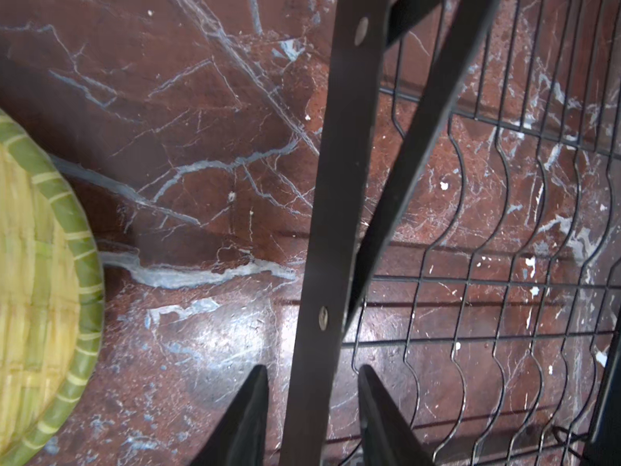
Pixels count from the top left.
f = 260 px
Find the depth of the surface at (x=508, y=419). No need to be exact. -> 9 inches
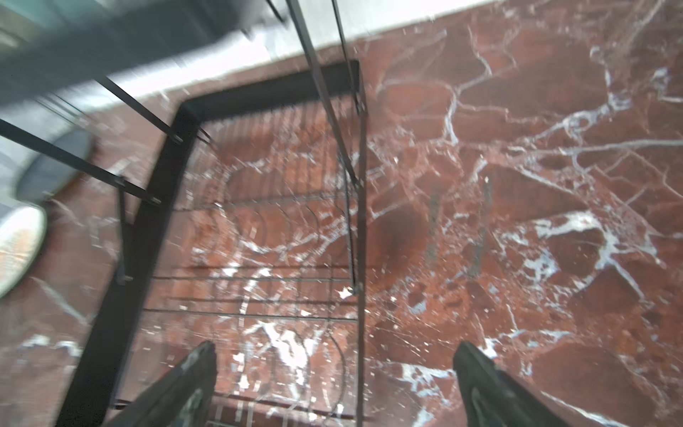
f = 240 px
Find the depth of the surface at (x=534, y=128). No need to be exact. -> 11 inches
